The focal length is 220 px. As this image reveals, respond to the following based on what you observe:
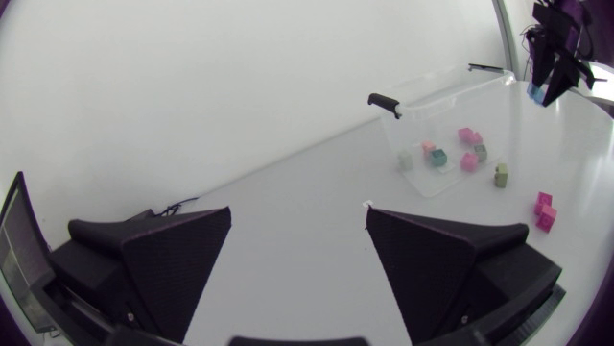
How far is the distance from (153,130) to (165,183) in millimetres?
198

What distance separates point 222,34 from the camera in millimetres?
563

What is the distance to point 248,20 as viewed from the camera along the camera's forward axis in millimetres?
565

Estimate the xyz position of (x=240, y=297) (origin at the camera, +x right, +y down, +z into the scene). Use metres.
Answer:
(-0.095, 0.232, 0.297)

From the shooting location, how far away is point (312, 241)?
0.364m

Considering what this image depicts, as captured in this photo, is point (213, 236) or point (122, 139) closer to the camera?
point (213, 236)

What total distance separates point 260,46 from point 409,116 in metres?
0.515

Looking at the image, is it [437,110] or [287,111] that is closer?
[437,110]

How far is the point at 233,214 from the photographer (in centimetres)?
53.9

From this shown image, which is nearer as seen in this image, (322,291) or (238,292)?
(322,291)

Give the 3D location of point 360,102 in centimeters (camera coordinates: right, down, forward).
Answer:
(21.8, -19.0, 72.4)

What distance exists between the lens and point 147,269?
45 millimetres

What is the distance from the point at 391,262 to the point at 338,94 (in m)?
0.678

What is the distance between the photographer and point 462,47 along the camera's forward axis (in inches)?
28.32

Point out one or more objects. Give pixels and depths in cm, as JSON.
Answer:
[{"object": "container", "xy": [442, 106], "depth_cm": 24.1}]

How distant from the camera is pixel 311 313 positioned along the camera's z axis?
0.778ft

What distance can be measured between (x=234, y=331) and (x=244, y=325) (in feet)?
0.062

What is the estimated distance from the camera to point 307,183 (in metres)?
0.548
